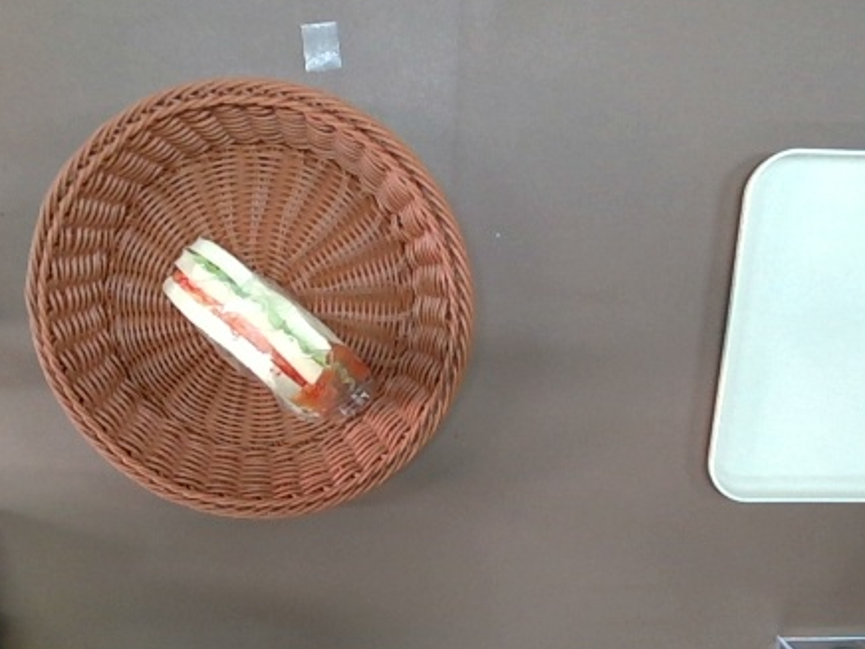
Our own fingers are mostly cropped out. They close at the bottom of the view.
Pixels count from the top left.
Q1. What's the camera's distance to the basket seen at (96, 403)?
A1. It's 538 mm away.

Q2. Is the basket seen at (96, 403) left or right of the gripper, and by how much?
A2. It comes to 182 mm to the left.

